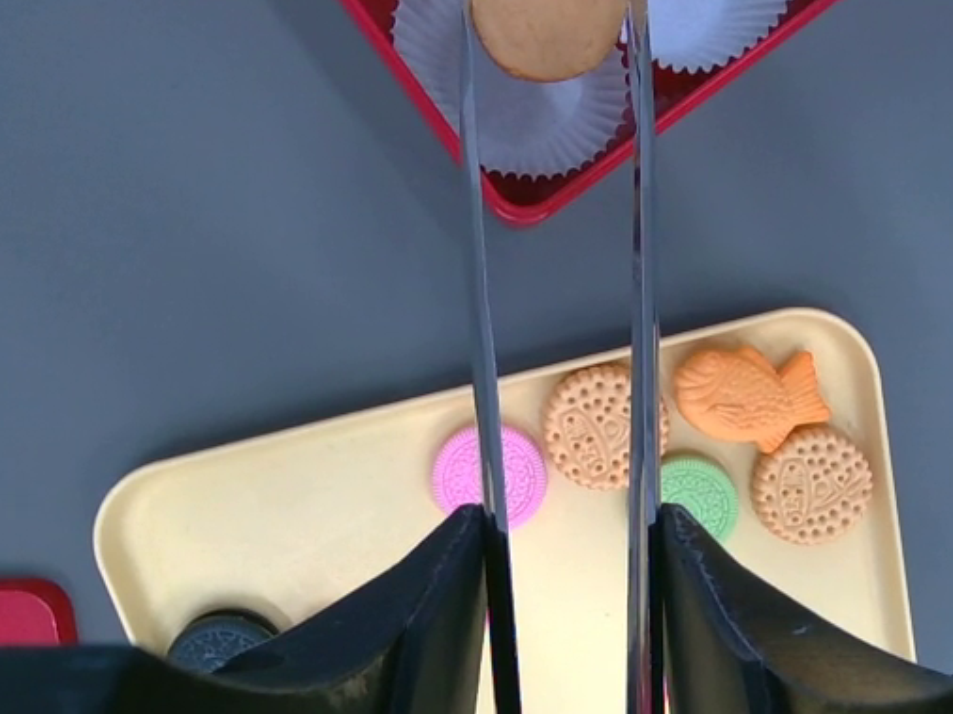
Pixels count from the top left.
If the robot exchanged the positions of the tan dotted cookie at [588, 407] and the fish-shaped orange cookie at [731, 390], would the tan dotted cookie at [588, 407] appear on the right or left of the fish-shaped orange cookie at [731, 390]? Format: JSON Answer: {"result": "right"}
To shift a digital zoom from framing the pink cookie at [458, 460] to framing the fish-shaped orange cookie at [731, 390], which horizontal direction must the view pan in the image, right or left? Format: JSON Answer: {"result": "right"}
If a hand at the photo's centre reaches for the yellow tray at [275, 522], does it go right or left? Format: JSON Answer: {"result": "left"}
